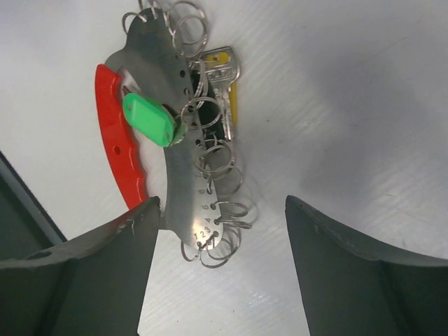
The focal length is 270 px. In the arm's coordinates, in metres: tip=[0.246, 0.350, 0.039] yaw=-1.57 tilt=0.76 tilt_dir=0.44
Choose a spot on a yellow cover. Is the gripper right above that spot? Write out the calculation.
Yellow cover: pixel (234, 105)
Where the gripper would land: (238, 190)
Offset right in the image ≈ -0.003 m
Offset up in the image ≈ 0.053 m
Image right, in the arm's axes = (cos(yaw), sin(yaw)) = (cos(-1.57), sin(-1.57)) = (0.001, -1.000)
Image up, in the arm's axes = (-sin(yaw), cos(yaw)) = (1.000, 0.001)
Move = offset right × image right + offset up × image up = -0.003 × (0.001, -1.000) + 0.053 × (1.000, 0.001) = (0.053, 0.003) m
New position = tip + move = (0.246, 0.350) + (0.053, 0.003) = (0.299, 0.353) m
Distance to move = √(0.053² + 0.003²) = 0.053 m
Lined up (within 0.02 m)? 0.053 ≥ 0.02, so no
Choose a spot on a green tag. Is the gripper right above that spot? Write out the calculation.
Green tag: pixel (148, 119)
Where the gripper would land: (238, 190)
Offset right in the image ≈ -0.054 m
Offset up in the image ≈ 0.045 m
Image right, in the arm's axes = (cos(yaw), sin(yaw)) = (cos(-1.57), sin(-1.57)) = (0.001, -1.000)
Image up, in the arm's axes = (-sin(yaw), cos(yaw)) = (1.000, 0.001)
Move = offset right × image right + offset up × image up = -0.054 × (0.001, -1.000) + 0.045 × (1.000, 0.001) = (0.045, 0.054) m
New position = tip + move = (0.246, 0.350) + (0.045, 0.054) = (0.291, 0.404) m
Distance to move = √(0.045² + 0.054²) = 0.070 m
Lined up (within 0.02 m)? 0.070 ≥ 0.02, so no
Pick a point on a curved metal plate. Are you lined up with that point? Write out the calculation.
Curved metal plate: pixel (183, 168)
Where the gripper would land: (238, 190)
Offset right in the image ≈ -0.034 m
Offset up in the image ≈ 0.014 m
Image right, in the arm's axes = (cos(yaw), sin(yaw)) = (cos(-1.57), sin(-1.57)) = (0.001, -1.000)
Image up, in the arm's axes = (-sin(yaw), cos(yaw)) = (1.000, 0.001)
Move = offset right × image right + offset up × image up = -0.034 × (0.001, -1.000) + 0.014 × (1.000, 0.001) = (0.014, 0.034) m
New position = tip + move = (0.246, 0.350) + (0.014, 0.034) = (0.260, 0.384) m
Distance to move = √(0.014² + 0.034²) = 0.037 m
Lined up (within 0.02 m)? 0.037 ≥ 0.02, so no
